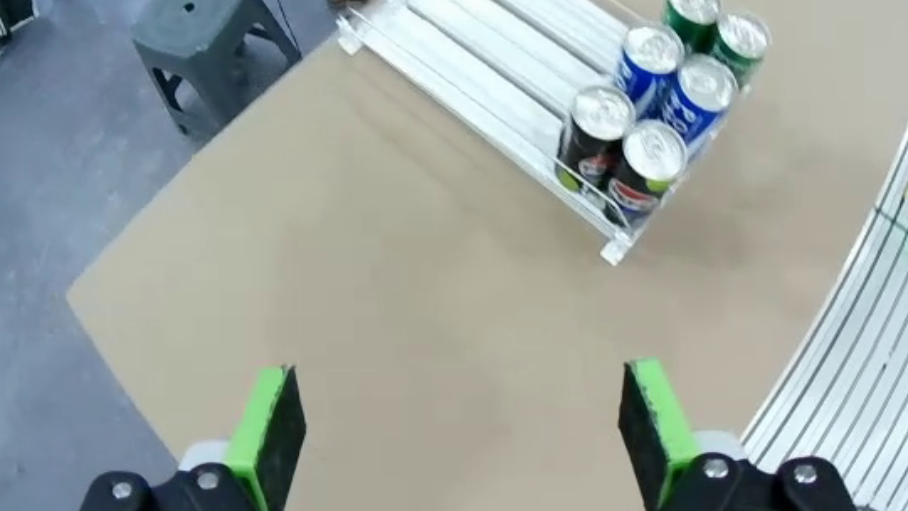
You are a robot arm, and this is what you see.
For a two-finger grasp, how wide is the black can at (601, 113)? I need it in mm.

47mm.

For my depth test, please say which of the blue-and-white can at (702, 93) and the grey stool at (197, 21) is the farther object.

The grey stool.

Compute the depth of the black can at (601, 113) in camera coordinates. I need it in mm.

477mm.

